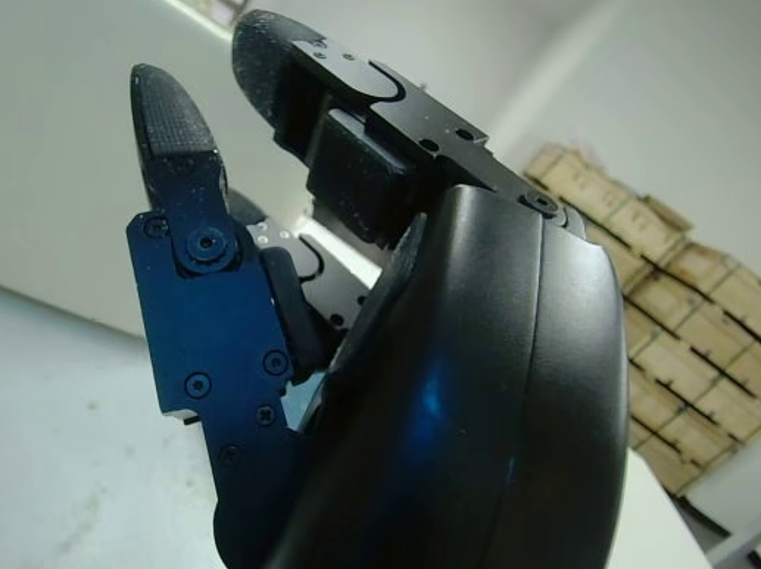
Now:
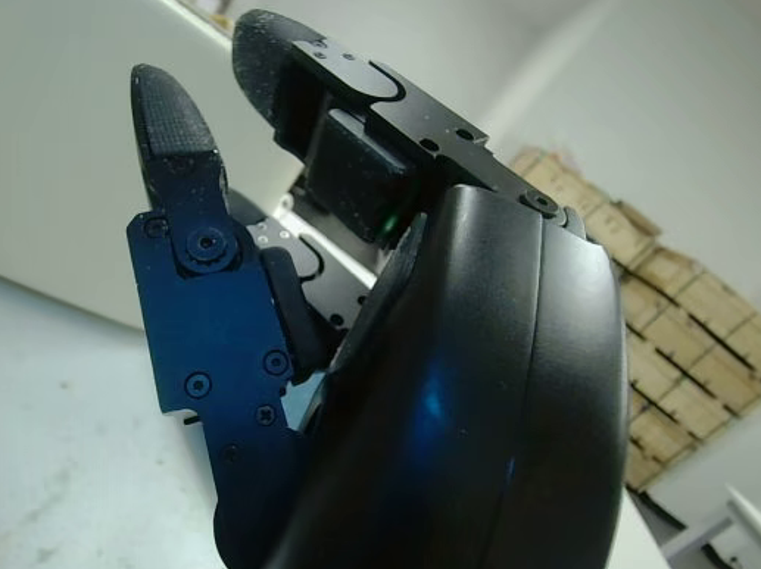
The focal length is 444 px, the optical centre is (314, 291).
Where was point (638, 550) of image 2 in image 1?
[687, 562]
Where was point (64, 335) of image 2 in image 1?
[90, 356]
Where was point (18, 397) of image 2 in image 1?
[46, 421]
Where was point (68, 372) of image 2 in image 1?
[96, 393]
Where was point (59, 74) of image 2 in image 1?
[80, 91]
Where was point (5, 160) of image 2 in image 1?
[28, 181]
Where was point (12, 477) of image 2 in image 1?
[42, 505]
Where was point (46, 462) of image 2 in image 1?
[76, 488]
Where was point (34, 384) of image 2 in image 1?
[62, 407]
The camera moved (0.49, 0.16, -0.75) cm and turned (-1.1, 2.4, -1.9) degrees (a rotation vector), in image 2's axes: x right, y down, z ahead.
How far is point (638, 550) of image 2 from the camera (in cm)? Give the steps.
In image 1: (687, 562)
Lens distortion: too large to triangulate
Depth by eye ≈ 46.0 cm
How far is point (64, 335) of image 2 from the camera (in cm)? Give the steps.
In image 1: (90, 356)
Lens distortion: small
Without the rotation = (90, 356) rotated by (1.1, -2.4, 1.9) degrees = (65, 341)
Shift in y = 341 - 335 = 6 px, too small to triangulate
Depth by eye ≈ 21.6 cm
